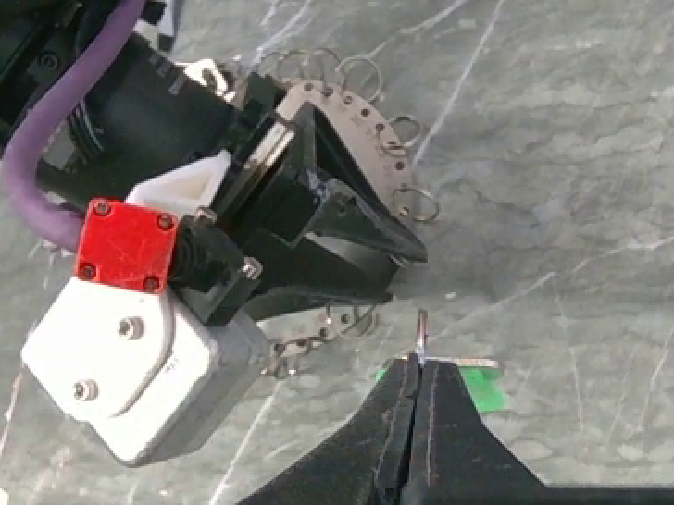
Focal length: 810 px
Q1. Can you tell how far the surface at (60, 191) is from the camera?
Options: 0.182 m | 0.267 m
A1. 0.267 m

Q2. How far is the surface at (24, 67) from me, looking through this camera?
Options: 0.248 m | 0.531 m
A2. 0.248 m

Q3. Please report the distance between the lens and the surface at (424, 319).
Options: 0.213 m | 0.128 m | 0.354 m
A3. 0.354 m

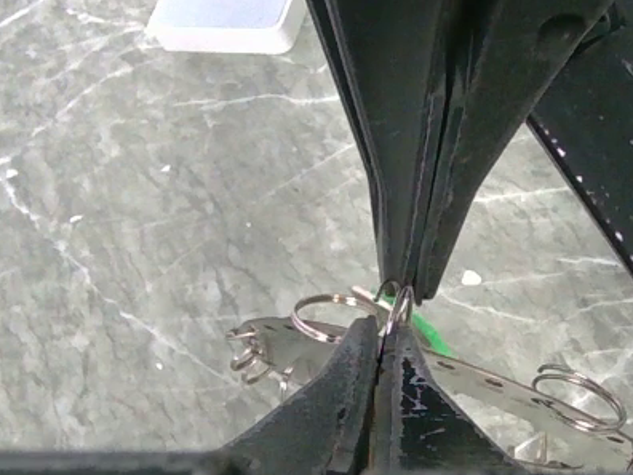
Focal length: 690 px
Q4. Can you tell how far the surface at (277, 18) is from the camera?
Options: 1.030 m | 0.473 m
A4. 0.473 m

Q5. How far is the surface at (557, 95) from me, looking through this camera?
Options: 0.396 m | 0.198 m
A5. 0.396 m

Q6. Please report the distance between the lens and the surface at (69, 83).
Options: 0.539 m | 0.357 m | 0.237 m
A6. 0.539 m

